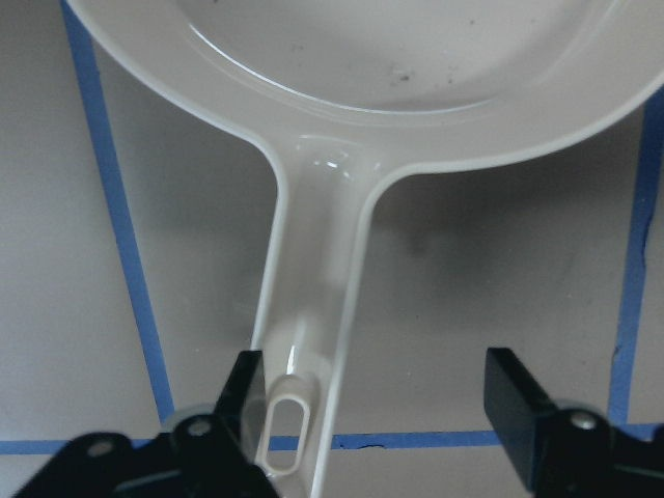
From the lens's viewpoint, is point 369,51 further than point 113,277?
No

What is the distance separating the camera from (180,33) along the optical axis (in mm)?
191

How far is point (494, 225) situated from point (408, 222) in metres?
0.04

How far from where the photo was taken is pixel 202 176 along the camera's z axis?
0.717 feet

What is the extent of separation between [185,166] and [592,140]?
0.581 feet

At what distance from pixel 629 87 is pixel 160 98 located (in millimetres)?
180

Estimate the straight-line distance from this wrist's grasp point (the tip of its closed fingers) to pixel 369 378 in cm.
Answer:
9.3

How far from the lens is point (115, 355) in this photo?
0.25 meters

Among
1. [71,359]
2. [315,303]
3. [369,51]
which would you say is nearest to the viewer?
[315,303]

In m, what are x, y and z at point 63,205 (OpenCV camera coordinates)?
(-0.129, -0.020, 0.226)

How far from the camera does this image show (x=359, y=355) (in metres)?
0.24

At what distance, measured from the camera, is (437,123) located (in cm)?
19.5

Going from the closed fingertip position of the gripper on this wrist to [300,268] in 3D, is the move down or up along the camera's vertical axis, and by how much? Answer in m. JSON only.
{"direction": "up", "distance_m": 0.032}

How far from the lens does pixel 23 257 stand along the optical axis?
0.775 ft

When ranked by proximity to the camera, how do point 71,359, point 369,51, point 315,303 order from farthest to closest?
point 71,359 > point 369,51 > point 315,303

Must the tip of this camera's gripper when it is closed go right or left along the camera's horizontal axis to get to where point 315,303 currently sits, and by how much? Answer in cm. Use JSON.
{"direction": "left", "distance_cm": 2.0}

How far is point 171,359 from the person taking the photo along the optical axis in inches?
9.86

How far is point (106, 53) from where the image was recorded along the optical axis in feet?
0.67

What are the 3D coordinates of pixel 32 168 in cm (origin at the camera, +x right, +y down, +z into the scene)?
(-14.1, -3.6, 22.1)

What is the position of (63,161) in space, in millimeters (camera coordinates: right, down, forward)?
(-125, -39, 219)

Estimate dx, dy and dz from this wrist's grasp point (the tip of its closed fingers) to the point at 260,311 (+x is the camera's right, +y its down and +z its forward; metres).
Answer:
(-0.038, -0.017, 0.004)

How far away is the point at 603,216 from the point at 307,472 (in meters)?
0.17

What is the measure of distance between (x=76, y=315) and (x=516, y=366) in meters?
0.21

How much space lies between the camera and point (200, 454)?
0.308 ft

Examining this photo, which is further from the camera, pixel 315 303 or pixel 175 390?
pixel 175 390

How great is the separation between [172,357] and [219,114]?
14.2 cm
